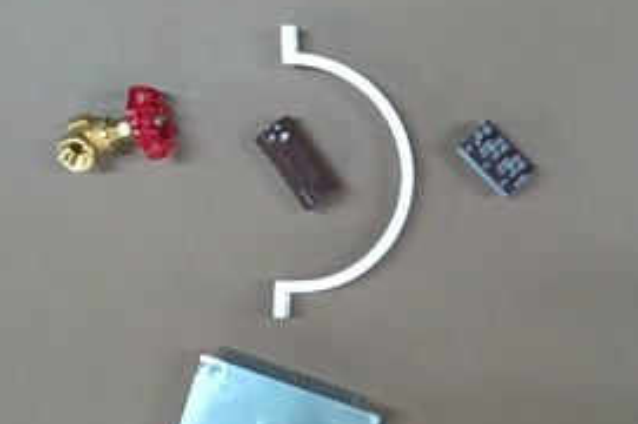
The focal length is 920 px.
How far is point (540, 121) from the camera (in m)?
0.621
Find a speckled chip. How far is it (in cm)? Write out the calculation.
Pixel: (490, 154)
Opposite edges: (470, 134), (522, 185)
Apparent size = √((522 − 470)² + (185 − 134)²) = 73 px
Actual size ≈ 4.9 cm
Depth = focal length × actual size / apparent size = 920 × 4.9 / 73 = 61.8 cm
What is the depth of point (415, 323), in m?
0.647
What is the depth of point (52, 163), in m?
0.648
